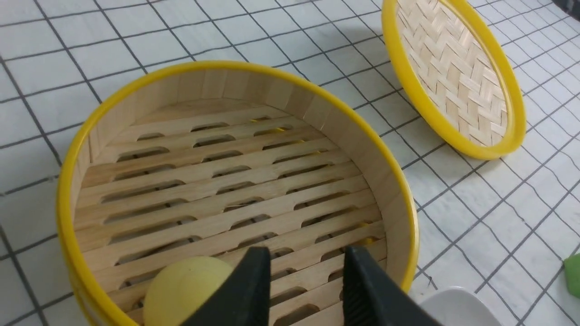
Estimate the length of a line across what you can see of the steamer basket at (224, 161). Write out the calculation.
True size: about 20.8 cm
Edge pixels: (58, 192), (410, 194)
Apparent size = sqrt((410 - 58)^2 + (194 - 192)^2) = 352 px
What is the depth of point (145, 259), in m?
0.225
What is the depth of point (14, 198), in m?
0.246
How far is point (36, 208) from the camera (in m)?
0.247
